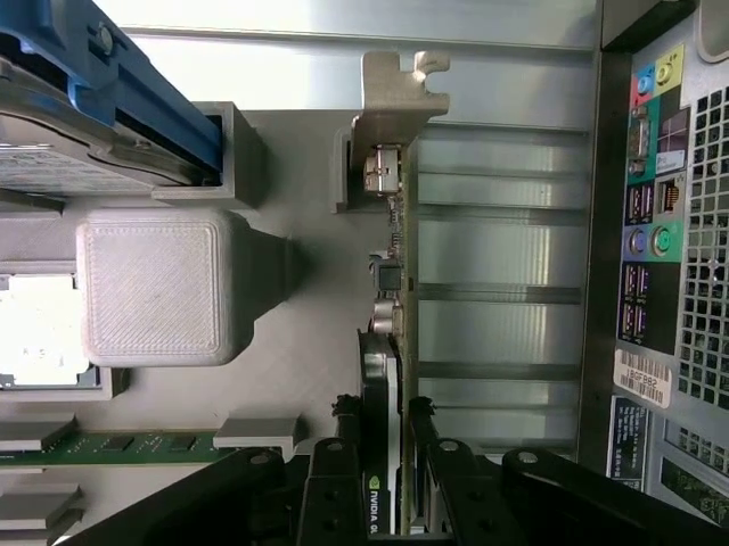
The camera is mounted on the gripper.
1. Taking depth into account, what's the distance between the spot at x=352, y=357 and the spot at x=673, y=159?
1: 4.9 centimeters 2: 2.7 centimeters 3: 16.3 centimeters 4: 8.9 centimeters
3
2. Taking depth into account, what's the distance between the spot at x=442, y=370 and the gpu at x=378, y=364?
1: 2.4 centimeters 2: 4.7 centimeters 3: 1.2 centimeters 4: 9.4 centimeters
4
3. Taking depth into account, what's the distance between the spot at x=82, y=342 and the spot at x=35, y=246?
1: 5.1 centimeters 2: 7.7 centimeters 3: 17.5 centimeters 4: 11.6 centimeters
3
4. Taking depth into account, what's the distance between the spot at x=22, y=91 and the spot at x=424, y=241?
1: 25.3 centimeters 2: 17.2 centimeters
2
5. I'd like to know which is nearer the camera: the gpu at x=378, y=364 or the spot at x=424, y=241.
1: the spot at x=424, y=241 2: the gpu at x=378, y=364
2
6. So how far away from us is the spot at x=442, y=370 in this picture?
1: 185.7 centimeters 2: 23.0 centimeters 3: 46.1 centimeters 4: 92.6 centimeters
2
